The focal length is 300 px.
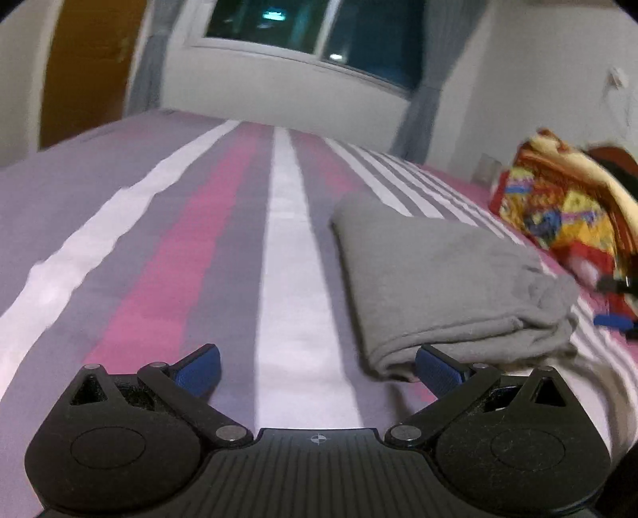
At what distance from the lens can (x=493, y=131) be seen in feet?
5.315

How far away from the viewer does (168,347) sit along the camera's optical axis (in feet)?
0.532

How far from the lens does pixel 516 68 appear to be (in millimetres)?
1296

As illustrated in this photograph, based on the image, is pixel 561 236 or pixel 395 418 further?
pixel 561 236

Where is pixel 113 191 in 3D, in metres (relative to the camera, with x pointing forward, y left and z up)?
(0.321, 0.294, 0.115)

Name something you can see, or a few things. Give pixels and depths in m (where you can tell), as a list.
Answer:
- grey pants (443, 279)
- striped bed sheet (223, 255): 0.268 m

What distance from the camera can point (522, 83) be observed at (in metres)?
1.288

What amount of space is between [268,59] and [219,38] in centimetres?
37.2

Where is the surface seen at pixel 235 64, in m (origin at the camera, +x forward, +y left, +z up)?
(1.439, 0.560, 1.318)

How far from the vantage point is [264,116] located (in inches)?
66.16

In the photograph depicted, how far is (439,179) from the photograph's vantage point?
3.692 ft

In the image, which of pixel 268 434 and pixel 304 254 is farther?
pixel 304 254

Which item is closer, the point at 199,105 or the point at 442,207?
the point at 442,207

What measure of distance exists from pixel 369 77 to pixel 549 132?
1.334m

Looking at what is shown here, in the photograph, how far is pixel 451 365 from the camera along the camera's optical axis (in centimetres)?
10.5

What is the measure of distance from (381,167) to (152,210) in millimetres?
764

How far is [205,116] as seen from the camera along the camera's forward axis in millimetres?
1004

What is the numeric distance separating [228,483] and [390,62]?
2.276m
